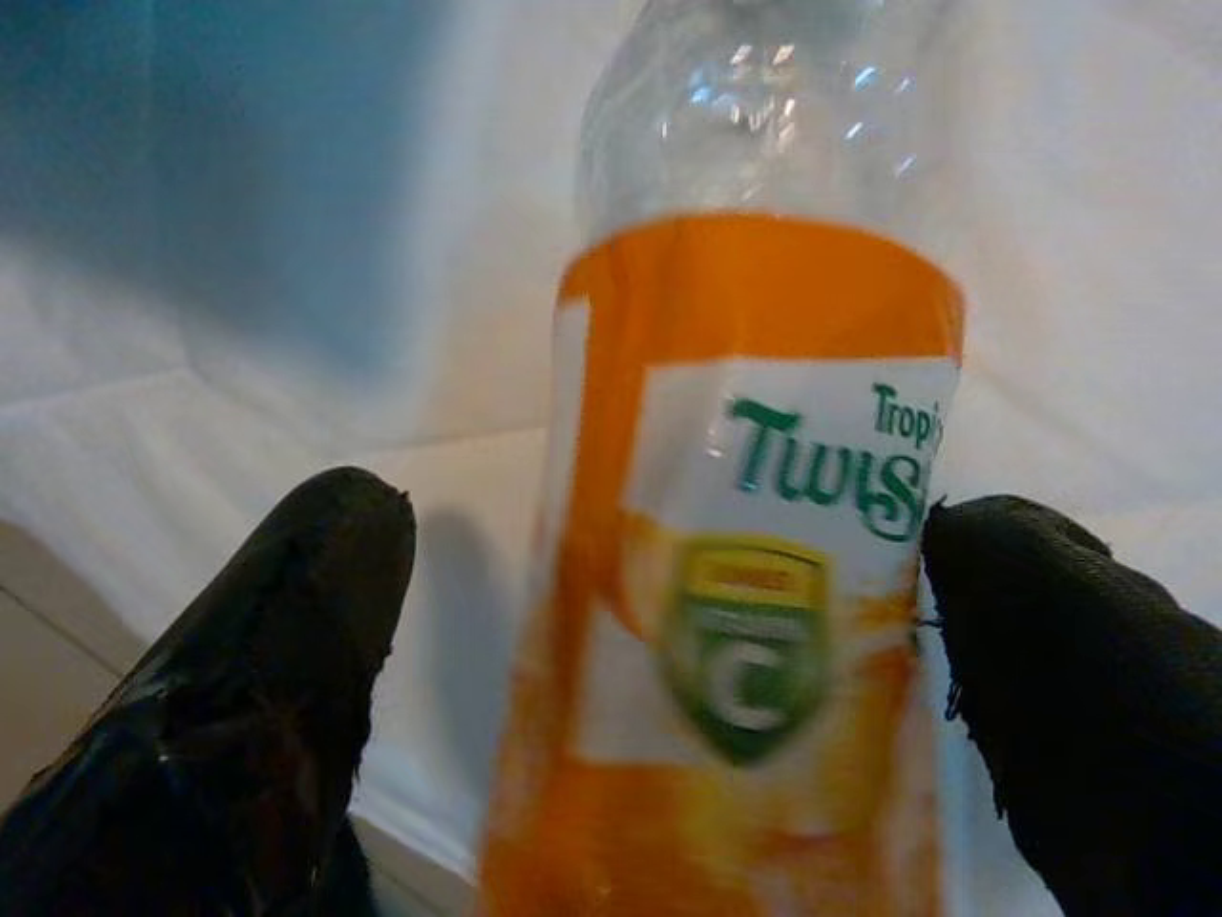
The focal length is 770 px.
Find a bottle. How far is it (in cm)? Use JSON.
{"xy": [718, 744], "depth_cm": 8.0}
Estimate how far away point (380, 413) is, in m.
0.138
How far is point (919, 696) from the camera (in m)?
0.087
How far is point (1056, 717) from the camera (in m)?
0.074
